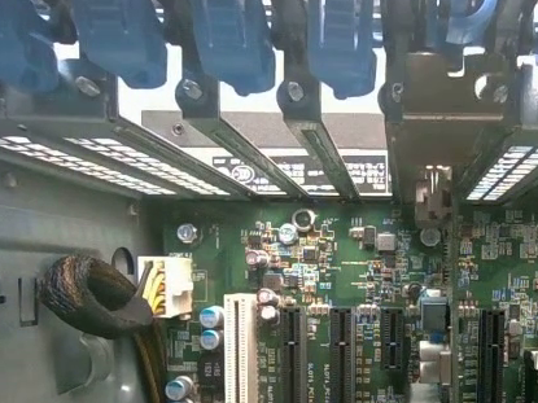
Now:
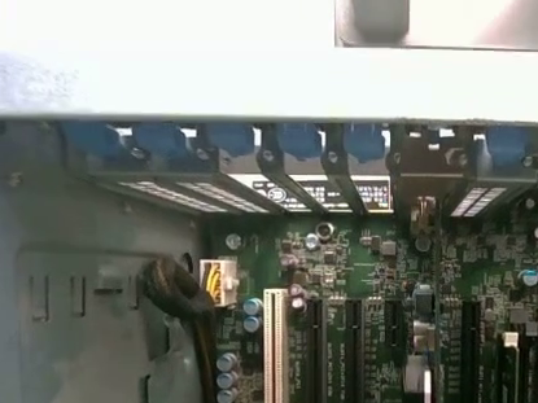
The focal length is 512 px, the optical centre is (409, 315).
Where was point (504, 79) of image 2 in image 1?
out of view
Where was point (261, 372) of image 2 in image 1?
[222, 400]
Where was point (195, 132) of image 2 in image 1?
[75, 51]
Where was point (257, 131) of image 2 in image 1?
[173, 49]
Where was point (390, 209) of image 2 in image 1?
[388, 192]
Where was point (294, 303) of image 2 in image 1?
[264, 313]
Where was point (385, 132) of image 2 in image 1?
[378, 50]
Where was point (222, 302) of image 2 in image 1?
[167, 312]
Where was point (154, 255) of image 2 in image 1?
[66, 250]
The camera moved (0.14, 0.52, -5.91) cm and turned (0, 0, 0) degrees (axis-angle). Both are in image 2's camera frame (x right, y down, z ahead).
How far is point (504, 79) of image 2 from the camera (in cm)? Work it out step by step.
In image 1: out of view, so can't triangulate
Depth by eye ≈ 11.9 cm
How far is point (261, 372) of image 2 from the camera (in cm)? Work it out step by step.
In image 1: (222, 400)
Lens distortion: small
Corrected for the turn = (222, 400) rotated by (0, 0, 0) degrees = (222, 400)
Shift in x = 222 − 261 = -39 px
Pixels from centre = 222 − 409 = -187 px
Depth = (focal length × move right − pixels from centre × move ahead) ÷ shift = (512 × 0.14 − (-187) × (-5.91)) ÷ (-39) = (71.68 − 1105.17) ÷ (-39) = -1033.49 ÷ (-39) = 26.5 cm
